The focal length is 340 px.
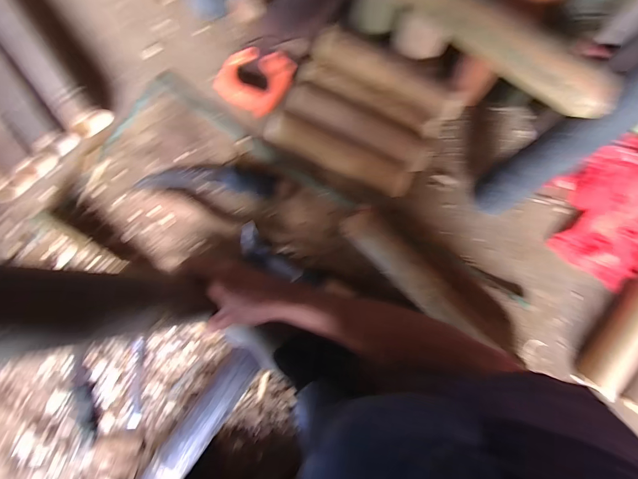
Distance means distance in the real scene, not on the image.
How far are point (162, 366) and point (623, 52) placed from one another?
3.130 feet

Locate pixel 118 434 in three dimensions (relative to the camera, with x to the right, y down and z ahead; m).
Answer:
(-0.354, 0.345, 0.602)

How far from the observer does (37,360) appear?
2.029ft

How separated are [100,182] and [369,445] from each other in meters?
0.675

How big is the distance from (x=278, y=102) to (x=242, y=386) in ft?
1.636

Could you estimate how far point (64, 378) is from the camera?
0.610m

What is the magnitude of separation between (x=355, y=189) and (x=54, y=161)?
1.846 feet

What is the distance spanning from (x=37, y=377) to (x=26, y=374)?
0.087ft

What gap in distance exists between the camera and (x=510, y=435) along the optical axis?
213 millimetres

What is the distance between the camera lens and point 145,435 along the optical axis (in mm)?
600

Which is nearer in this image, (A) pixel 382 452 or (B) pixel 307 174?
(A) pixel 382 452

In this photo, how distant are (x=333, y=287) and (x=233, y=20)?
547 mm

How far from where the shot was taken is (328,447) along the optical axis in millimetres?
191

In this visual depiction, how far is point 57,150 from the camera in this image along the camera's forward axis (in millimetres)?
624

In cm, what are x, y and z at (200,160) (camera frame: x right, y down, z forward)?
(-22.8, -15.1, 65.2)

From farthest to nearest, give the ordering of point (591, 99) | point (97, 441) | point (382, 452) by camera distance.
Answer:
point (97, 441), point (591, 99), point (382, 452)

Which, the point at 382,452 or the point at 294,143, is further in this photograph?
the point at 294,143

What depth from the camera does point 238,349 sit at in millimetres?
565

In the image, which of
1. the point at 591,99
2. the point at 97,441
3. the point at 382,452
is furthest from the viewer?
the point at 97,441

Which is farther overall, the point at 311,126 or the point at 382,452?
the point at 311,126

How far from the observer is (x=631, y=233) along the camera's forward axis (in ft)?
2.024

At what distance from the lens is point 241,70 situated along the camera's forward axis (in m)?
0.638

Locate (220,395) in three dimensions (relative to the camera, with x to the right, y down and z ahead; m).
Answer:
(-0.162, 0.257, 0.559)
